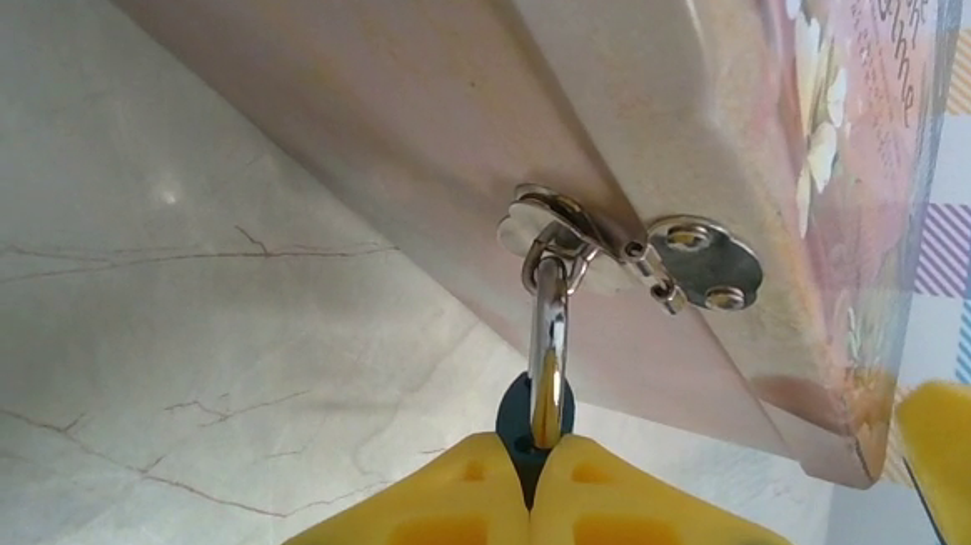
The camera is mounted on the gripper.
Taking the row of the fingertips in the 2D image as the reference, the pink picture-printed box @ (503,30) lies above it.
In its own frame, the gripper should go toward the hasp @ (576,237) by 0.6 centimetres right and 3.3 centimetres up.
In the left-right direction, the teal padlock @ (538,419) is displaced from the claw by 0.1 centimetres right.
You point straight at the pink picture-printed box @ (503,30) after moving 0.3 centimetres left and 6.2 centimetres up.
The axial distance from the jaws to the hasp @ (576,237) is 1.2 centimetres.
